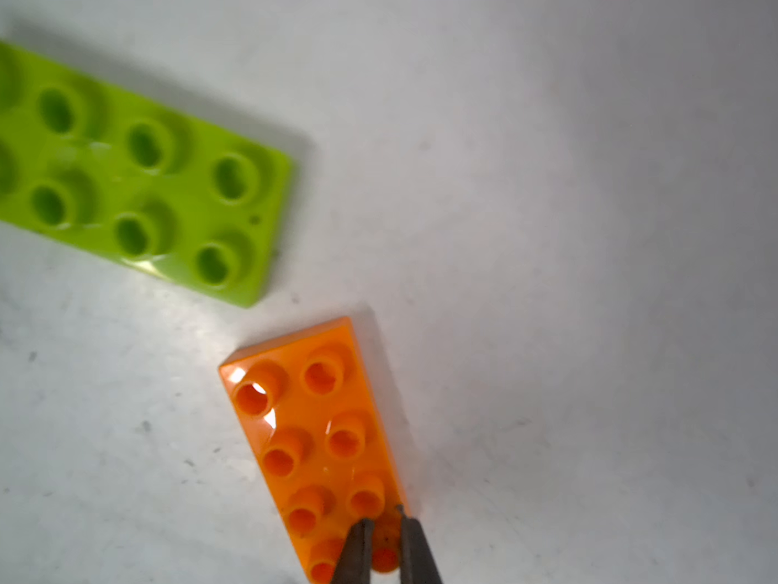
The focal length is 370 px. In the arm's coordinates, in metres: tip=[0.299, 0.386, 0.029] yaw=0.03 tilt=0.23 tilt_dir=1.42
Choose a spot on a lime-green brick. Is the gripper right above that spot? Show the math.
Lime-green brick: at (70, 157)
Going straight down, the gripper lands at: (393, 543)
Gap right in the image ≈ -0.064 m
Gap up in the image ≈ 0.086 m
Image right, in the arm's axes = (cos(yaw), sin(yaw)) = (cos(0.03), sin(0.03)) = (1.000, 0.030)
Image up, in the arm's axes = (-sin(yaw), cos(yaw)) = (-0.030, 1.000)
Move = gap right × image right + gap up × image up = -0.064 × (1.000, 0.030) + 0.086 × (-0.030, 1.000) = (-0.067, 0.084) m
New position = tip + move = (0.299, 0.386) + (-0.067, 0.084) = (0.232, 0.470) m
Distance to move = √((-0.067)² + 0.084²) = 0.107 m
Lined up (within 0.02 m)? 0.107 ≥ 0.02, so no
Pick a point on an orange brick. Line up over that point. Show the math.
Orange brick: at (295, 380)
Going straight down, the gripper lands at: (393, 543)
Gap right in the image ≈ -0.023 m
Gap up in the image ≈ 0.042 m
Image right, in the arm's axes = (cos(yaw), sin(yaw)) = (cos(0.03), sin(0.03)) = (1.000, 0.030)
Image up, in the arm's axes = (-sin(yaw), cos(yaw)) = (-0.030, 1.000)
Move = gap right × image right + gap up × image up = -0.023 × (1.000, 0.030) + 0.042 × (-0.030, 1.000) = (-0.024, 0.041) m
New position = tip + move = (0.299, 0.386) + (-0.024, 0.041) = (0.275, 0.427) m
Distance to move = √((-0.024)² + 0.041²) = 0.048 m
Lined up already (within 0.02 m)? 0.048 ≥ 0.02, so no
